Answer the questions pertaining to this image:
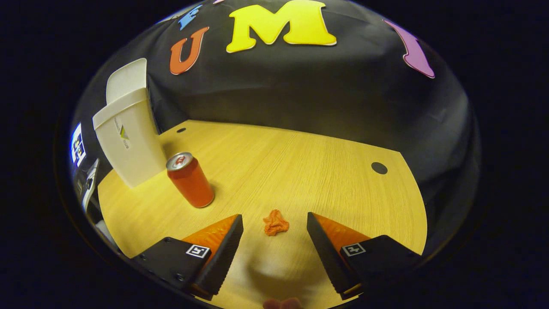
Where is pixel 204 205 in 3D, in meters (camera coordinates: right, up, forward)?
(-0.134, -0.103, 0.228)

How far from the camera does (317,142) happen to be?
1.377 ft

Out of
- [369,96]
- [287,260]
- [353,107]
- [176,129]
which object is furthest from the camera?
[176,129]

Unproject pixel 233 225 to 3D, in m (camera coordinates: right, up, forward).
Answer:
(-0.040, -0.075, 0.118)

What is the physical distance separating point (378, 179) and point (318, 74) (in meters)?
0.354

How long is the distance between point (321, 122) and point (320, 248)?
16.13 inches

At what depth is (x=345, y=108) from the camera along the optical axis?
0.347 m

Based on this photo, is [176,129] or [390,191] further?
[176,129]

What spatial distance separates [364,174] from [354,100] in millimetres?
237

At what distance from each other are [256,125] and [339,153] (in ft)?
1.070

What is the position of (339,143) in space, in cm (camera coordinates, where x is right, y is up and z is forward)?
(21.6, 5.8, 41.5)

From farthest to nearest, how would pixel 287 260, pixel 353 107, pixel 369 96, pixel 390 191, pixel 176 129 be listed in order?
pixel 176 129, pixel 353 107, pixel 369 96, pixel 390 191, pixel 287 260

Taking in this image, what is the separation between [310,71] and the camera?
11.81 inches

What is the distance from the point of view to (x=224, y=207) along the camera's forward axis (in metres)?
0.234

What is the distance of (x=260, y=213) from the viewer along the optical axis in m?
0.225

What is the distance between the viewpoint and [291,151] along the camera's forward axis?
0.383 meters

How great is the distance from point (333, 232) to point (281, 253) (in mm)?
114

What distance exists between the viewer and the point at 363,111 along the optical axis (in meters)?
0.326

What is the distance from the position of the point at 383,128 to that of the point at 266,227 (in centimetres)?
45.4

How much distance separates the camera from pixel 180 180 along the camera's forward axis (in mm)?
180

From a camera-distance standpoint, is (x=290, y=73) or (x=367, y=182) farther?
(x=290, y=73)

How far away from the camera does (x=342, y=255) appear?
0.062 meters

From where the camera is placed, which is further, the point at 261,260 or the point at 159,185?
the point at 159,185
